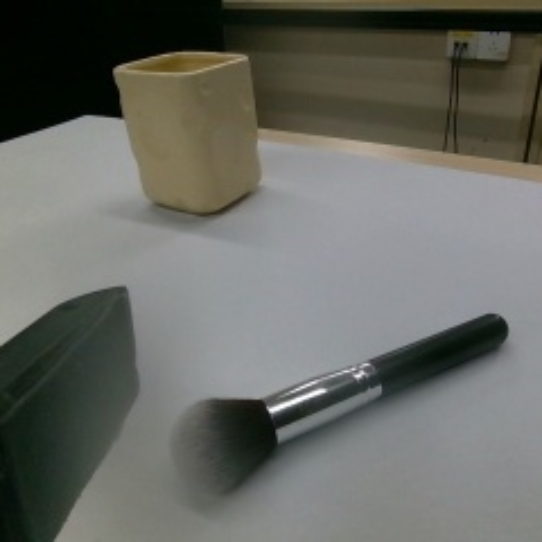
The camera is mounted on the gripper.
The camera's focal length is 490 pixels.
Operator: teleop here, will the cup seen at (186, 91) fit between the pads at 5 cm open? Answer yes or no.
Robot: No.
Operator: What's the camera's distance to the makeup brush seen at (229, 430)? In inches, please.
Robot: That's 7.2 in.
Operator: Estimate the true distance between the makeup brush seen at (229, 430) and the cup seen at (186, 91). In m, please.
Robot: My estimate is 0.241 m.
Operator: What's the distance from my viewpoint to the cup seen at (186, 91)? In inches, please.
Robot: Depth: 13.1 in.
